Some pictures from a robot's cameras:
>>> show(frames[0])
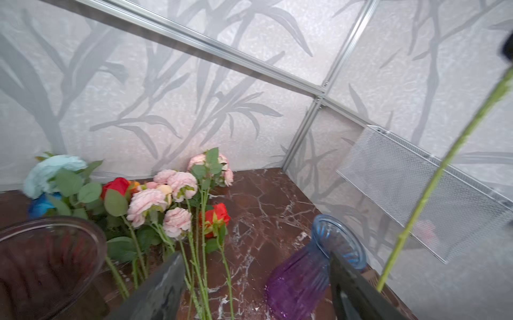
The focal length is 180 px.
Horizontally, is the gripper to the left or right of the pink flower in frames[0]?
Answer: right
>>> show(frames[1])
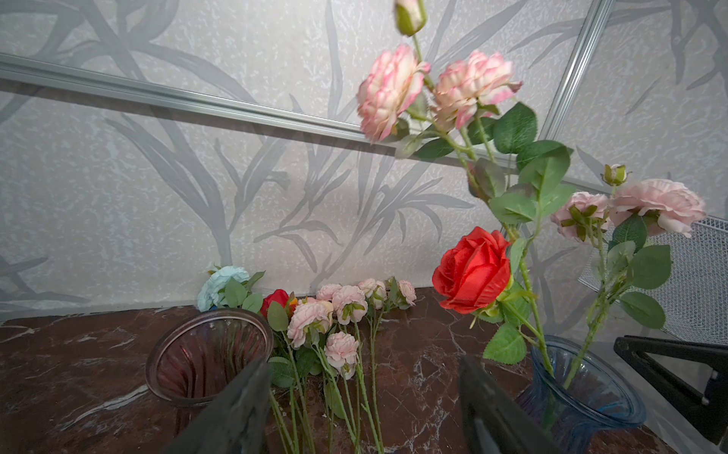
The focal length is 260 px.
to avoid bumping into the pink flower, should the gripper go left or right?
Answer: left
